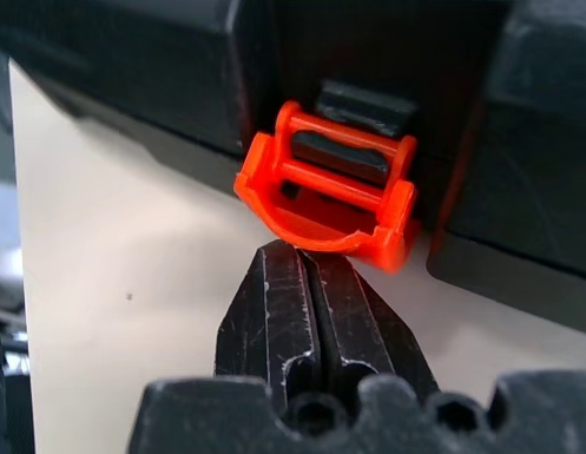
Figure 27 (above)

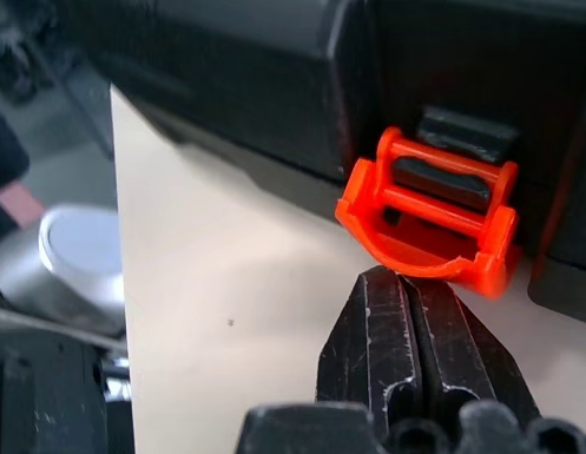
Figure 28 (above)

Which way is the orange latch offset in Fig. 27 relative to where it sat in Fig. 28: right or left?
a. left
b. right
a
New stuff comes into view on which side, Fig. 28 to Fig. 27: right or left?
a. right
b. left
a
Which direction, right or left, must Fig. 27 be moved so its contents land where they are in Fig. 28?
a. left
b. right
b
